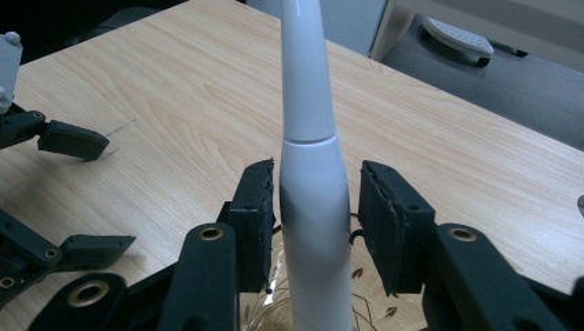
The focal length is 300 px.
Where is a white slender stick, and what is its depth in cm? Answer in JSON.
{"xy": [307, 104], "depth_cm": 7.8}
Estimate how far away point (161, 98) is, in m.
0.300
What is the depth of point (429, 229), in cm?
7.1
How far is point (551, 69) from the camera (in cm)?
153.3
